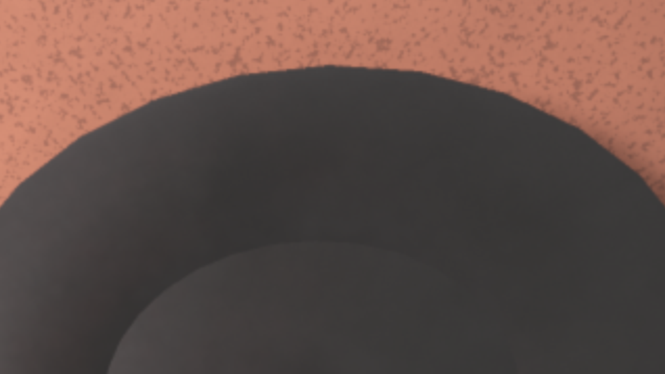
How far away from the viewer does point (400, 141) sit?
143mm

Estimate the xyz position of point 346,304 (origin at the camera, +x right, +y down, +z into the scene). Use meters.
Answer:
(0.003, 0.031, 0.168)

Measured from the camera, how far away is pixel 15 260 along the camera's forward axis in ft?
0.465

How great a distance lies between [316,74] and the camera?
5.25 inches

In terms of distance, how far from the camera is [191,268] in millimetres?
158

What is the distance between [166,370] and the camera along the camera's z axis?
170 millimetres

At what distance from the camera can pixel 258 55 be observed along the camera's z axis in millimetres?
145

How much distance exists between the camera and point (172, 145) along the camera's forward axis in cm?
13.6

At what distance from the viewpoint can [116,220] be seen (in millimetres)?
143

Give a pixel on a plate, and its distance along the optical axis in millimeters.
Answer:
(325, 304), 167 millimeters
